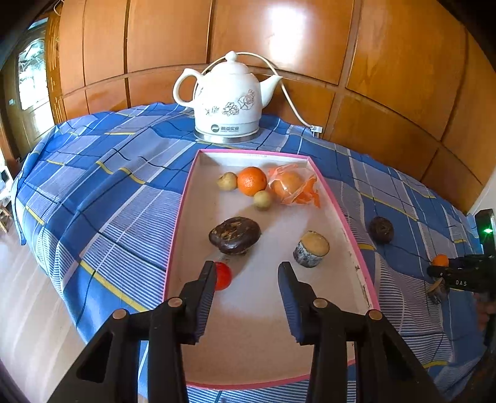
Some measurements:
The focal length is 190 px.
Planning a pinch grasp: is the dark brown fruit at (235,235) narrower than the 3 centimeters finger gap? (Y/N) N
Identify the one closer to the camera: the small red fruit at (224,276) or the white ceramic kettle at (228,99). The small red fruit
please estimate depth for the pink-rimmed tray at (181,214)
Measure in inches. Approximately 7.8 inches
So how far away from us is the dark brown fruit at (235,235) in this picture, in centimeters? Approximately 17.4 centimeters
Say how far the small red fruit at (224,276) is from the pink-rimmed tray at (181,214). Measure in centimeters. Approximately 8.4 centimeters
